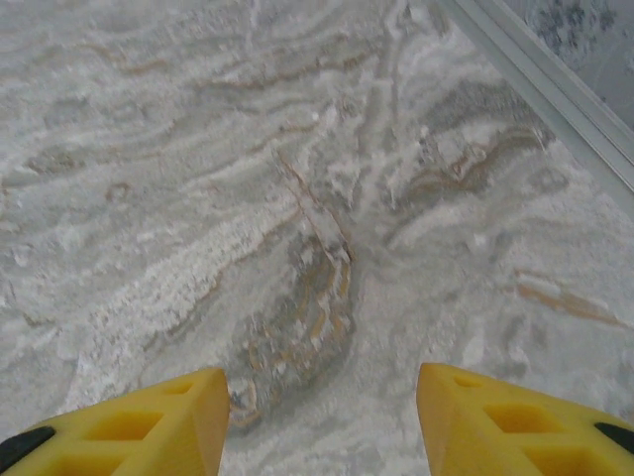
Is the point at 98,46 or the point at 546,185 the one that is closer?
the point at 546,185

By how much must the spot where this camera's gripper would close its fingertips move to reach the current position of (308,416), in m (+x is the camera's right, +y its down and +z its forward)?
(-0.005, 0.045, 0.081)

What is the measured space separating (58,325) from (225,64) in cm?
18.2

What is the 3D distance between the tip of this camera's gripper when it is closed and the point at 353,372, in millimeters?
91

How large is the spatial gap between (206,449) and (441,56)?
241 millimetres

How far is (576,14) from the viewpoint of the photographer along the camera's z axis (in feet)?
0.848

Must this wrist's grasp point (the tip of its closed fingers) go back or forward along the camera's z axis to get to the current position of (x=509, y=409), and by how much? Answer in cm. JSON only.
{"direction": "back", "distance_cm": 2.2}

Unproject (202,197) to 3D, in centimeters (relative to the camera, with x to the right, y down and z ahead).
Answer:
(-6.5, -2.3, 21.8)

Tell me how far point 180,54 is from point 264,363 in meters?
0.208

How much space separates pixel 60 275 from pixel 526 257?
0.245 metres

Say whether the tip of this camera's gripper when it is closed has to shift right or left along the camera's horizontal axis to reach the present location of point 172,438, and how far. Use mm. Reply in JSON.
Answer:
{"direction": "left", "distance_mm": 25}

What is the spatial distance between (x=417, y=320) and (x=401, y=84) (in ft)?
0.458

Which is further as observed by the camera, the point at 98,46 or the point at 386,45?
the point at 98,46

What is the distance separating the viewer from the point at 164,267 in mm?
206

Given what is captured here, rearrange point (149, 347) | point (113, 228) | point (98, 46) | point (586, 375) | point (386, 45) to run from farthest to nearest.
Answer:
point (98, 46) → point (386, 45) → point (113, 228) → point (149, 347) → point (586, 375)

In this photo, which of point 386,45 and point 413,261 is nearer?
point 413,261

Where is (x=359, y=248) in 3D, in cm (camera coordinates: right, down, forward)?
(2.1, 0.5, 19.9)

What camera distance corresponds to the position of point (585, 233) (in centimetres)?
19.0

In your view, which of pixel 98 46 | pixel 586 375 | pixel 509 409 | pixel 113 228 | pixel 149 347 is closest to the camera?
pixel 509 409

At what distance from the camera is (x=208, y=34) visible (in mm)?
261

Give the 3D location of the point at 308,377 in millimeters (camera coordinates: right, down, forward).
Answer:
(-5, 65, 180)

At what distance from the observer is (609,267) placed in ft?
0.603

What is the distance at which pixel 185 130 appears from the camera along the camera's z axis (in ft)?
0.773

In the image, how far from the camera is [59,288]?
0.208m

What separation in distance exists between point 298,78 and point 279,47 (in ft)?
0.099

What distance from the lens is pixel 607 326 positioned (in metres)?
0.175

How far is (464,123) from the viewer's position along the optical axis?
0.715ft
